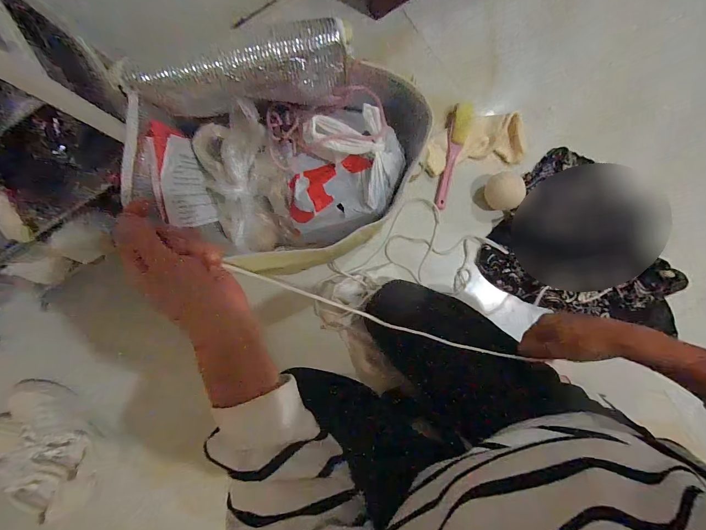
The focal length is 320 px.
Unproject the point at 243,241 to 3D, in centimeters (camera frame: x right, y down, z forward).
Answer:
(-20.8, -4.5, 59.9)

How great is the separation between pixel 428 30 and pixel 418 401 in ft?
2.652

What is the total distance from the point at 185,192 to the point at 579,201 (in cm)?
78.6

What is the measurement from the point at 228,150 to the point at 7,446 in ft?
2.901

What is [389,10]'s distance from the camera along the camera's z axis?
0.718 metres

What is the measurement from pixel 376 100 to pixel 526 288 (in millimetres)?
485

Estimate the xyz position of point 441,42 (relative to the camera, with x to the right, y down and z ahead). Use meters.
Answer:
(0.208, -0.527, 0.743)

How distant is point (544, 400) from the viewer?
1.655 feet

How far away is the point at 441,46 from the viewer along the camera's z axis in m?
0.747

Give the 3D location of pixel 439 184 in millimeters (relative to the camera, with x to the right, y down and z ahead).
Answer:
(188, -177, 692)

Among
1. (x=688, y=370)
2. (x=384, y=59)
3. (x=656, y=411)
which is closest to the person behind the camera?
(x=688, y=370)

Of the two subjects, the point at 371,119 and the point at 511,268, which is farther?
the point at 511,268

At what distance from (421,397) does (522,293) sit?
1.039 ft

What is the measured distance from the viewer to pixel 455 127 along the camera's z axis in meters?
0.684

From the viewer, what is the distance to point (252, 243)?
603 millimetres

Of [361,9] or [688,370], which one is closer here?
[688,370]

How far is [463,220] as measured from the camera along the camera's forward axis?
697 mm

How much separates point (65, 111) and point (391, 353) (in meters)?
0.587

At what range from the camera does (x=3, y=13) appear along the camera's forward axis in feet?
1.084

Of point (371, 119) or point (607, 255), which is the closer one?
point (371, 119)

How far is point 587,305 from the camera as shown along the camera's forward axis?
65.9 cm

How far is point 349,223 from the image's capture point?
51.7 cm

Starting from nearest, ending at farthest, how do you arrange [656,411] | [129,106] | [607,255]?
[129,106] < [656,411] < [607,255]
